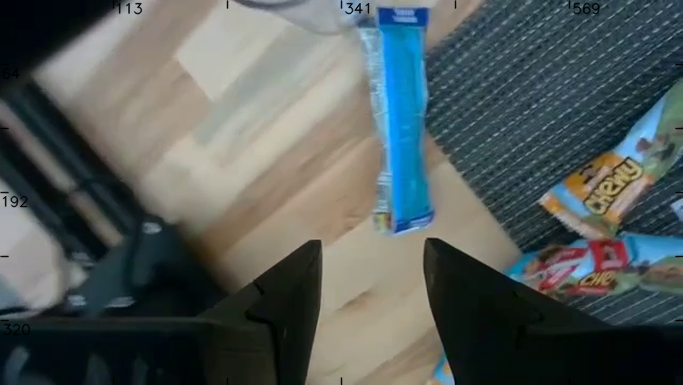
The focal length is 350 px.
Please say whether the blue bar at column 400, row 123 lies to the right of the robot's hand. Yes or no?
yes
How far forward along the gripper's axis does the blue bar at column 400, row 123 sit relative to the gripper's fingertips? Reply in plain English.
It's 0.106 m.
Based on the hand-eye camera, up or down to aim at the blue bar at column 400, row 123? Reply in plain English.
Up, toward the blue bar at column 400, row 123.
